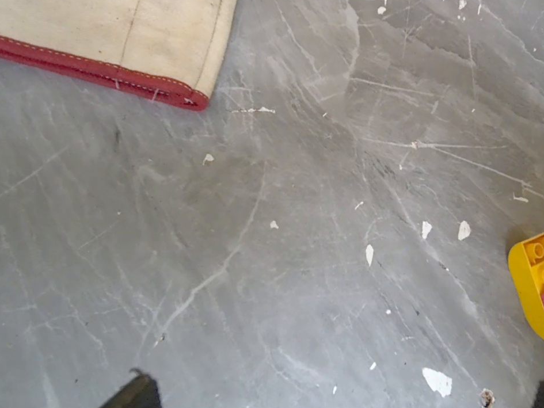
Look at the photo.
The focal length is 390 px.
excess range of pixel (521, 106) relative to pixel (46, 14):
2.5 inches
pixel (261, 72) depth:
9.3 inches
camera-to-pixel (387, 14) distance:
10.2 inches
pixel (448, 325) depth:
9.1 inches
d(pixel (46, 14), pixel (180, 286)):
5.6 inches
